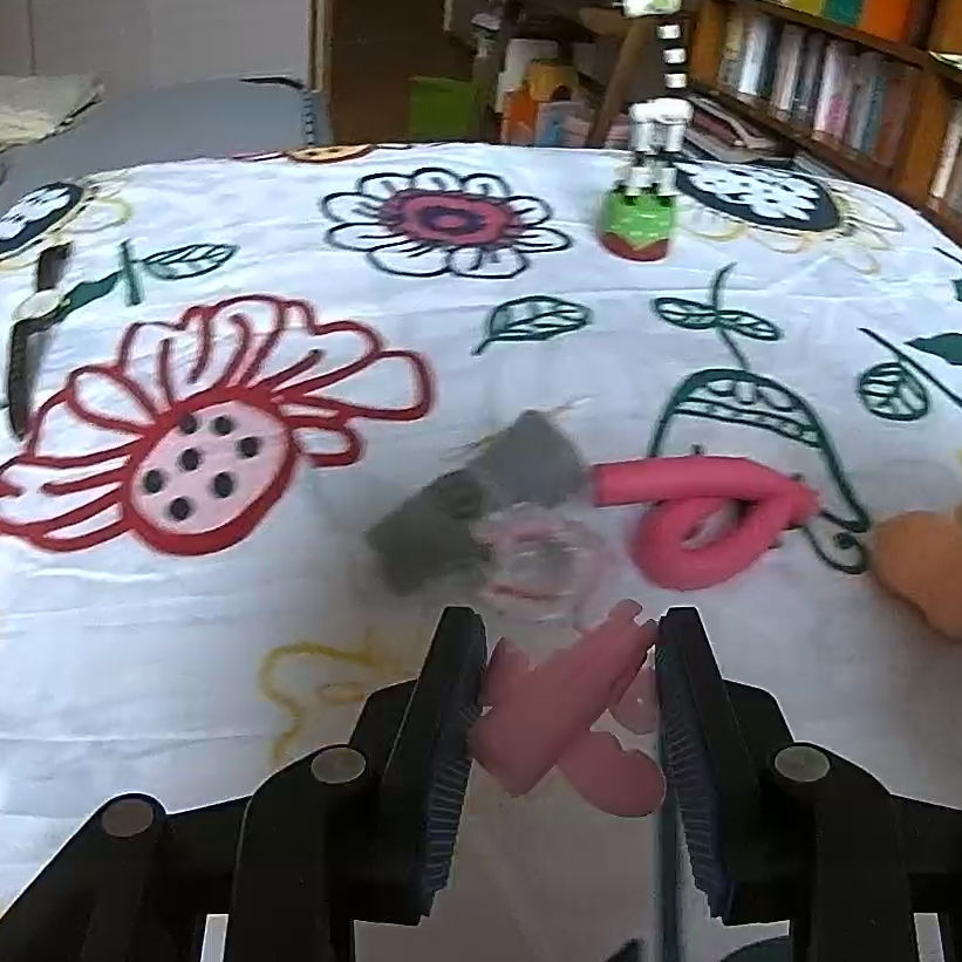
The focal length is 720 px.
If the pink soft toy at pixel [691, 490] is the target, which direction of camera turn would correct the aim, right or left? Right
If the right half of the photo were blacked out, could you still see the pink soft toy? No
